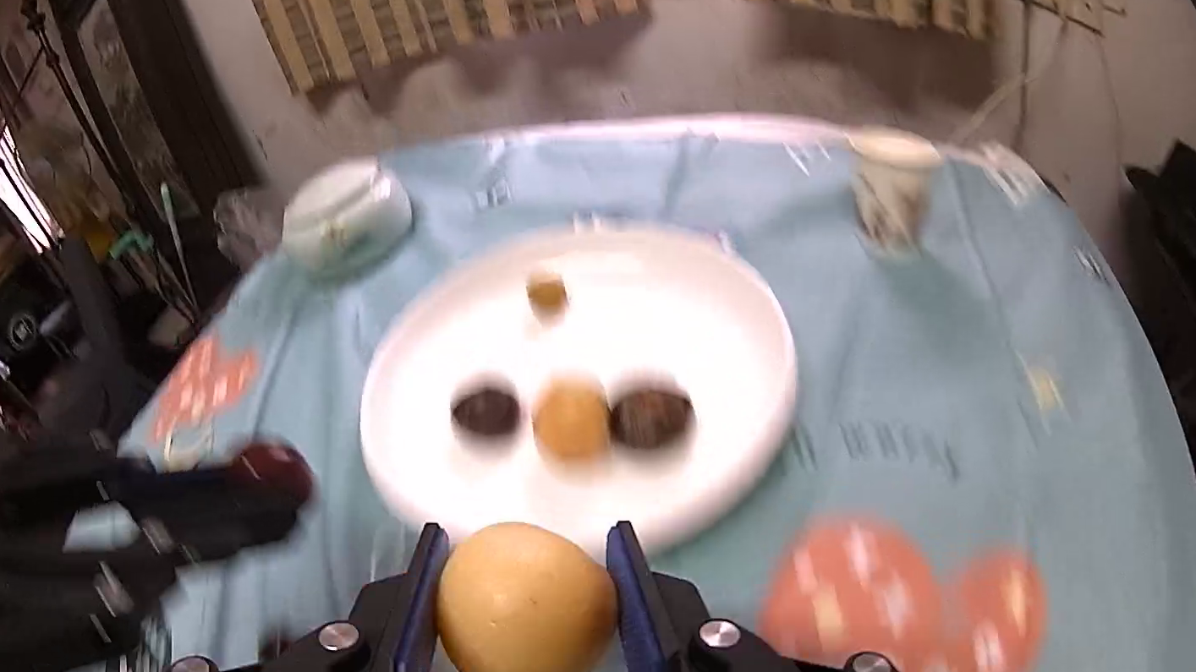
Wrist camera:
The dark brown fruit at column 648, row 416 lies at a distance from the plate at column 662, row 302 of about 0.115m.
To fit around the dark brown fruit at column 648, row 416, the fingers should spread 0.040m.
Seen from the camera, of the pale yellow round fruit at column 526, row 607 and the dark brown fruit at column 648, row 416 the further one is the dark brown fruit.
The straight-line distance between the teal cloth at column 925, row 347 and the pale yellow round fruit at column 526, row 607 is 0.305m.
